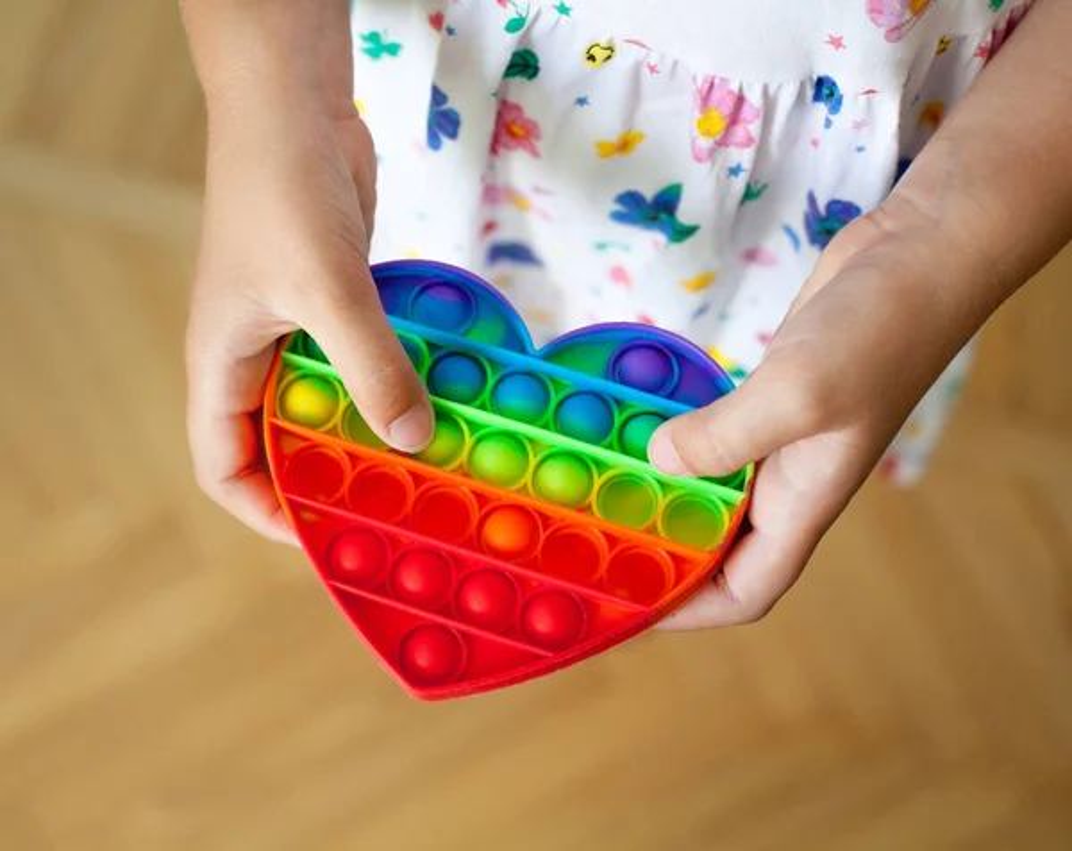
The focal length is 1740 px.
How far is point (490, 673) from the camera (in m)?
0.448
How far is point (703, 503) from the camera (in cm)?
46.0
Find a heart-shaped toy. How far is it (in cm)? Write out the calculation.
Location: (501, 487)
Endpoints: (268, 458), (740, 519)
Size in the image = sqrt((740 - 268)^2 + (519 - 458)^2) = 476 px
Actual size ≈ 12.5 cm
Depth = focal length * actual size / size in the image = 1740 * 12.5 / 476 = 45.7 cm
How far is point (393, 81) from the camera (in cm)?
50.8
